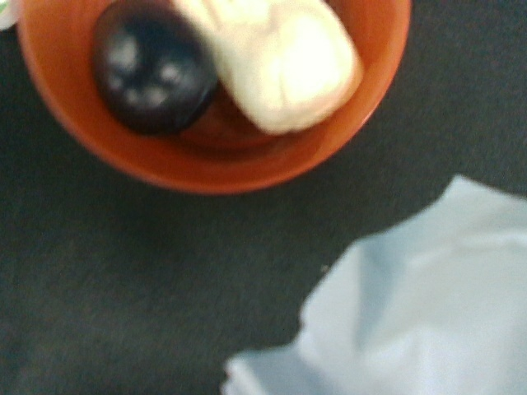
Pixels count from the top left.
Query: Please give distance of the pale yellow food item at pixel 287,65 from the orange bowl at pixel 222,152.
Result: Approximately 47 millimetres.
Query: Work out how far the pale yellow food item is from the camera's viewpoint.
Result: Approximately 167 millimetres.
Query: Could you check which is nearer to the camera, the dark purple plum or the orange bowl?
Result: The dark purple plum is closer.
